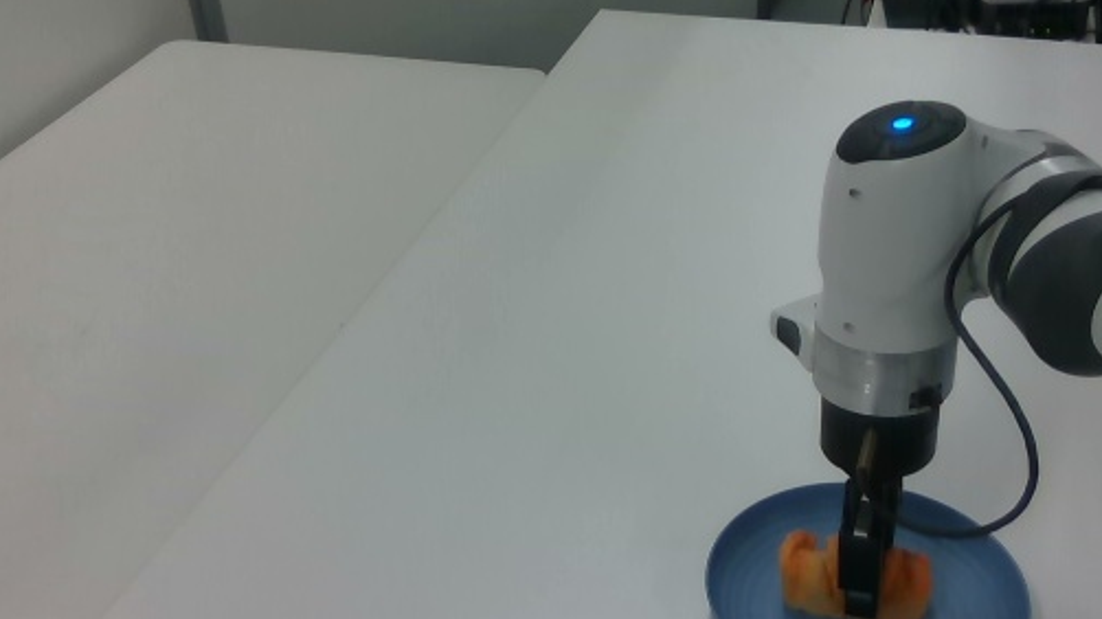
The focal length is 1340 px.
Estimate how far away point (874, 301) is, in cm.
78.6
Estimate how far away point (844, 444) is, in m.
0.86
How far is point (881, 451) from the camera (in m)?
0.85
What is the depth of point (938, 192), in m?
0.74
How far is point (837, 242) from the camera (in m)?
0.78
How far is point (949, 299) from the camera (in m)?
0.80
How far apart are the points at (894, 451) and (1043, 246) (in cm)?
17.4
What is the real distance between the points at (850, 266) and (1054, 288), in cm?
11.5
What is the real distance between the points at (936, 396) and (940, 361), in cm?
2.2
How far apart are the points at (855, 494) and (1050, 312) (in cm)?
20.1
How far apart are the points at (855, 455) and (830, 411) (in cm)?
3.2
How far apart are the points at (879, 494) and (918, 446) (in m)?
0.04
